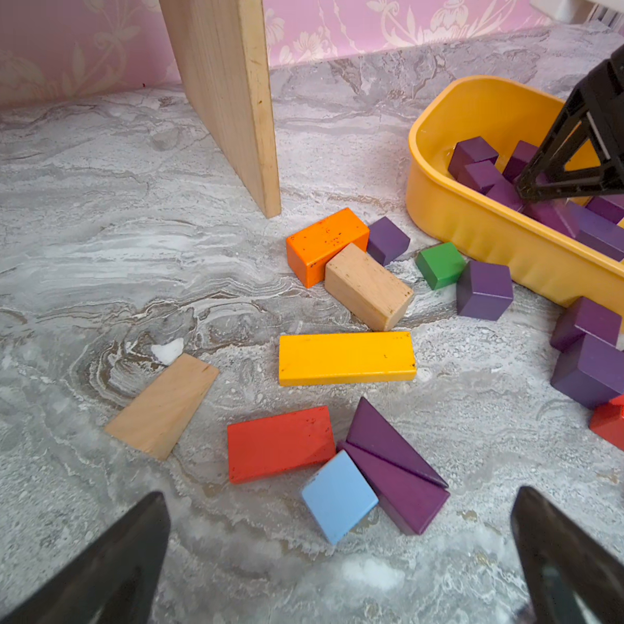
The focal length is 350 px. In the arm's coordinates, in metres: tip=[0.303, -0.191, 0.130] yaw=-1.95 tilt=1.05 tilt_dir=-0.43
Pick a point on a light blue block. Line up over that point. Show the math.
Light blue block: pixel (340, 499)
Spot straight below the gripper: (325, 524)
Error right in the picture ≈ 0.008 m
Error up in the picture ≈ 0.011 m
Picture right, in the arm's axes = (cos(yaw), sin(yaw)) = (cos(-1.95), sin(-1.95)) = (-0.370, -0.929)
Picture up, in the arm's axes = (-sin(yaw), cos(yaw)) = (0.929, -0.370)
Move = error right · picture right + error up · picture up = 0.008 · (-0.370, -0.929) + 0.011 · (0.929, -0.370) = (0.007, -0.012) m
Target = tip + move = (0.303, -0.191) + (0.007, -0.012) = (0.310, -0.203) m
Length of the move = √(0.007² + (-0.012)²) = 0.014 m
Lined up before the move (within 0.02 m)? 0.014 < 0.02, so yes
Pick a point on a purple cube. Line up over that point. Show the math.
Purple cube: pixel (486, 280)
Spot straight below the gripper: (325, 524)
Error right in the picture ≈ 0.112 m
Error up in the picture ≈ 0.143 m
Picture right, in the arm's axes = (cos(yaw), sin(yaw)) = (cos(-1.95), sin(-1.95)) = (-0.370, -0.929)
Picture up, in the arm's axes = (-sin(yaw), cos(yaw)) = (0.929, -0.370)
Move = error right · picture right + error up · picture up = 0.112 · (-0.370, -0.929) + 0.143 · (0.929, -0.370) = (0.091, -0.157) m
Target = tip + move = (0.303, -0.191) + (0.091, -0.157) = (0.394, -0.348) m
Length of the move = √(0.091² + (-0.157)²) = 0.181 m
Lined up before the move (within 0.02 m)? 0.181 ≥ 0.02, so no
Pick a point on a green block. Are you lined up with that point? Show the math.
Green block: pixel (441, 263)
Spot straight below the gripper: (325, 524)
Error right in the picture ≈ 0.088 m
Error up in the picture ≈ 0.168 m
Picture right, in the arm's axes = (cos(yaw), sin(yaw)) = (cos(-1.95), sin(-1.95)) = (-0.370, -0.929)
Picture up, in the arm's axes = (-sin(yaw), cos(yaw)) = (0.929, -0.370)
Move = error right · picture right + error up · picture up = 0.088 · (-0.370, -0.929) + 0.168 · (0.929, -0.370) = (0.124, -0.144) m
Target = tip + move = (0.303, -0.191) + (0.124, -0.144) = (0.427, -0.335) m
Length of the move = √(0.124² + (-0.144)²) = 0.190 m
Lined up (within 0.02 m)? 0.190 ≥ 0.02, so no
